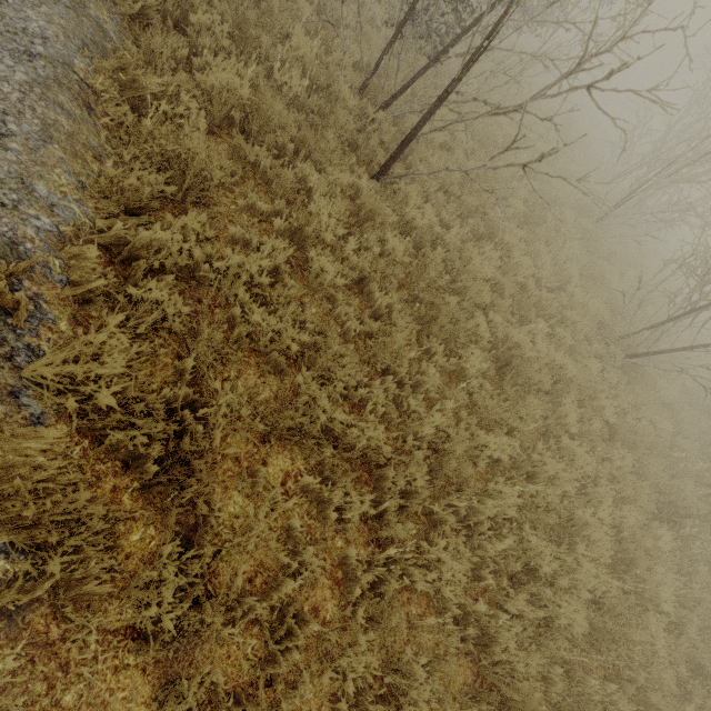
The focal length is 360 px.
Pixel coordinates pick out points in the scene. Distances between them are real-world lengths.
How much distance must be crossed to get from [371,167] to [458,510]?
216 inches

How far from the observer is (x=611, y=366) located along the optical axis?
864cm

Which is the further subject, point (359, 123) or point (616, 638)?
point (359, 123)

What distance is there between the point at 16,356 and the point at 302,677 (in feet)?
9.58

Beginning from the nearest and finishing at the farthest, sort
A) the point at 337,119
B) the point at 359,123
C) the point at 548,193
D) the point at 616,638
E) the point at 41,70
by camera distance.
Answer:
the point at 41,70 < the point at 616,638 < the point at 337,119 < the point at 359,123 < the point at 548,193

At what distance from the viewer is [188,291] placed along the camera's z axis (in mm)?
3443

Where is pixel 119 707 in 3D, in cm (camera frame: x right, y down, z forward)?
(-140, 209, 211)

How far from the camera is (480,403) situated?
4.99 meters

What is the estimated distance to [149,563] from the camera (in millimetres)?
2465

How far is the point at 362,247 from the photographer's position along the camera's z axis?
491 cm

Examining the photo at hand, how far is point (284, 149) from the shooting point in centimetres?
488

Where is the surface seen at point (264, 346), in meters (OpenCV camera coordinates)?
(-0.88, -0.09, 3.46)

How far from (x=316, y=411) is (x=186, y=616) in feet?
5.58

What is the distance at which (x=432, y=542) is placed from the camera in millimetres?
3607

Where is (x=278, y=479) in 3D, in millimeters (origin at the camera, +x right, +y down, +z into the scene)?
(-697, 1117, 3207)

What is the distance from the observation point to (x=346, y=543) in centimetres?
333

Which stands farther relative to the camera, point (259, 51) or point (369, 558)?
point (259, 51)

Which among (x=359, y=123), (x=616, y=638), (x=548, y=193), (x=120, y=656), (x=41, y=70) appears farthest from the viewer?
(x=548, y=193)

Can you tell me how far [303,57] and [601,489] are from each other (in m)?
8.23

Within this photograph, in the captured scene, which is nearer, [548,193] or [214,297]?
[214,297]

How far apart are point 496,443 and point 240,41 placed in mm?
6597

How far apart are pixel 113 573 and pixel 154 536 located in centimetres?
49

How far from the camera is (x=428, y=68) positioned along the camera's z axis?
5.77 m
